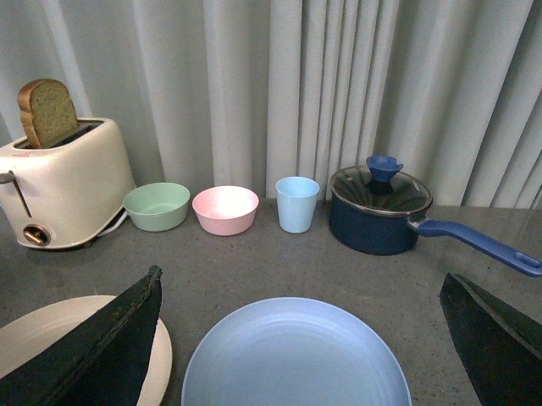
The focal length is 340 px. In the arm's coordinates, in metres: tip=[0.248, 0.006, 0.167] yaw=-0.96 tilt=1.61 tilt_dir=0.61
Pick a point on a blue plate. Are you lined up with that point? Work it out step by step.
Blue plate: at (295, 360)
Where the gripper would land if lowered straight down: below the picture
Offset right in the picture ≈ 0.015 m
Offset up in the picture ≈ 0.176 m
Picture right, in the arm's axes = (cos(yaw), sin(yaw)) = (cos(-0.96), sin(-0.96)) = (0.574, -0.819)
Picture up, in the arm's axes = (-sin(yaw), cos(yaw)) = (0.819, 0.574)
Move = offset right · picture right + offset up · picture up = 0.015 · (0.574, -0.819) + 0.176 · (0.819, 0.574) = (0.153, 0.089) m
Goal = tip + move = (0.248, 0.006) + (0.153, 0.089) = (0.401, 0.095) m
Length of the move = √(0.153² + 0.089²) = 0.177 m
Lined up (within 0.02 m)? 0.177 ≥ 0.02, so no
